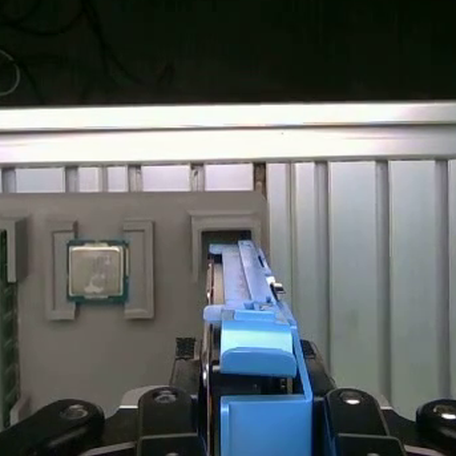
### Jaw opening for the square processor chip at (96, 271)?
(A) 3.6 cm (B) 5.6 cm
(A)

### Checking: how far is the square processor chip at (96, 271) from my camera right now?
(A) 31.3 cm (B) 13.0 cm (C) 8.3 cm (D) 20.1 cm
(A)

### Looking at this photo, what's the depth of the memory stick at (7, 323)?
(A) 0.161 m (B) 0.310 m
(B)

